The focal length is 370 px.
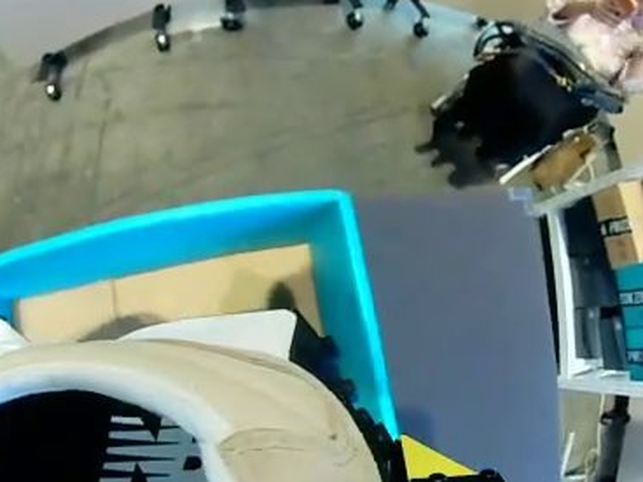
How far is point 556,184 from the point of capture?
1.408 metres

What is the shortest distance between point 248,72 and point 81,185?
740mm

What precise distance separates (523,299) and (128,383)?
47.9 cm

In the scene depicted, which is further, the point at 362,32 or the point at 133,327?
the point at 362,32

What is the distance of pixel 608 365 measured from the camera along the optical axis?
1024 millimetres

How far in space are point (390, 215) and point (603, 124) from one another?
2066 mm

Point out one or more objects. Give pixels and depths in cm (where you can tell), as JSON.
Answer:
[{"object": "box", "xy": [346, 276], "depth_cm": 26.3}, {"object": "shoe", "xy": [137, 451]}]

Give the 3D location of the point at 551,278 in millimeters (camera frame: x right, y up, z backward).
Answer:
(986, -132, -1365)

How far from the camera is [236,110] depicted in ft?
4.160

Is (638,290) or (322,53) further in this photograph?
(322,53)

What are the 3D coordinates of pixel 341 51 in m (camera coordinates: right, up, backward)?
(0.060, 0.819, -1.435)

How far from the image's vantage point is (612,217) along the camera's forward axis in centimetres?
96.3

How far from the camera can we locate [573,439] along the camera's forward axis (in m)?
1.237

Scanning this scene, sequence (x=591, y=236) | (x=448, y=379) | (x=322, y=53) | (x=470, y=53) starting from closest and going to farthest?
(x=448, y=379), (x=591, y=236), (x=322, y=53), (x=470, y=53)

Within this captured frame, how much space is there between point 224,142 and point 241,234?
1029 mm

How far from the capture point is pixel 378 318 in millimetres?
388

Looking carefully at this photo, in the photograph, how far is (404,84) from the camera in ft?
4.781

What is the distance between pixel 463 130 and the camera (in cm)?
127.8
